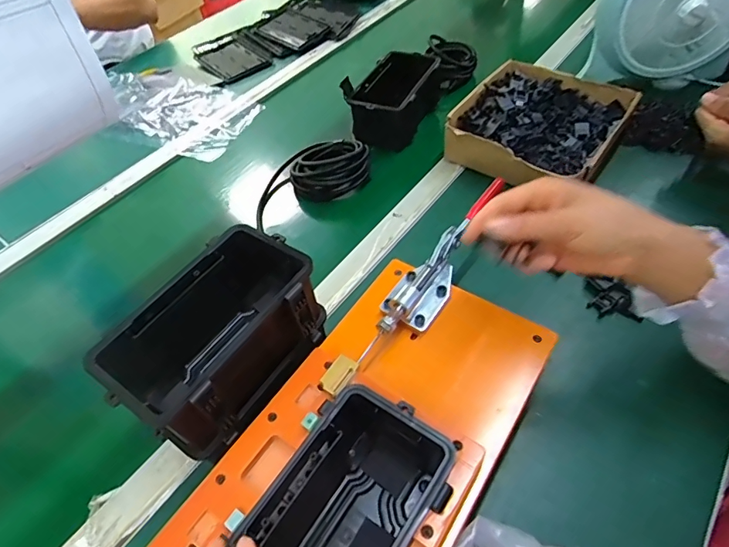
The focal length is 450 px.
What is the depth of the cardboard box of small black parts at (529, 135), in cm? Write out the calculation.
Endpoints: (454, 107), (616, 148)
True size ≈ 24.6 cm
Size in pixels = sqrt((616 - 454)^2 + (148 - 107)^2) = 167 px
Distance from the camera = focal length * true size / size in pixels = 450 * 24.6 / 167 = 66.3 cm
